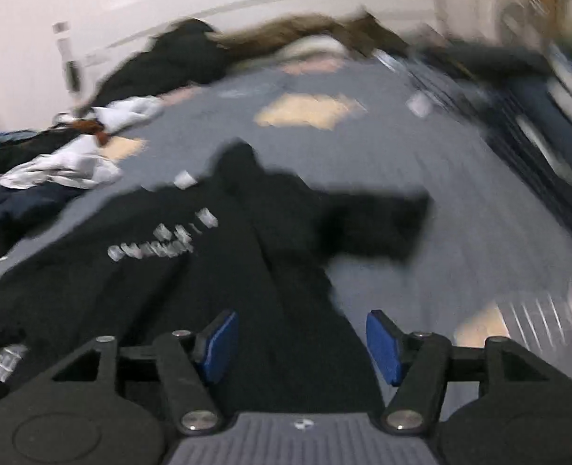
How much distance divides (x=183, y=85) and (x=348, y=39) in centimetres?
68.8

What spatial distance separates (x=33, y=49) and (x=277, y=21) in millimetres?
1546

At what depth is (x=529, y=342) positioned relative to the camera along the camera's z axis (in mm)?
211

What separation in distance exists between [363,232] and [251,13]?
1.528 metres

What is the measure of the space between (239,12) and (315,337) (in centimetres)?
163.1

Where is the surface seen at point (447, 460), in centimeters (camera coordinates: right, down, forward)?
(2.5, 3.6, 4.2)

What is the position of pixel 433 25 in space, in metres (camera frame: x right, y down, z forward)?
(0.710, -1.021, 1.395)

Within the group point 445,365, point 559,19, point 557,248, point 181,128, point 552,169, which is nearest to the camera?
point 445,365

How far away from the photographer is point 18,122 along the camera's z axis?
175.9cm

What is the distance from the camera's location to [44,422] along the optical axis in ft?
0.154

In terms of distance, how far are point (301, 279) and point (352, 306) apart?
1.98 inches

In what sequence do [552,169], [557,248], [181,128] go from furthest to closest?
[181,128]
[552,169]
[557,248]

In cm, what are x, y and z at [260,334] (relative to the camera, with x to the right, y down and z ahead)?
(-2.0, 8.0, 26.7)

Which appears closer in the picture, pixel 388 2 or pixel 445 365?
pixel 445 365

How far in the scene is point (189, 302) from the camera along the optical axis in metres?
0.312

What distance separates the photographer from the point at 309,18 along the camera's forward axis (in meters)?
1.286

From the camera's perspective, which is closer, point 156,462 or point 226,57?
point 156,462

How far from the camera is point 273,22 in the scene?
1.246 metres

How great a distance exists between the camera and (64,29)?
145.6 cm

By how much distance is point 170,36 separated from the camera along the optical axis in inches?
50.52

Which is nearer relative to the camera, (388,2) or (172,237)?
(172,237)

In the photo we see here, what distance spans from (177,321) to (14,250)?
0.463 metres

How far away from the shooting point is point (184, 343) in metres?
0.096
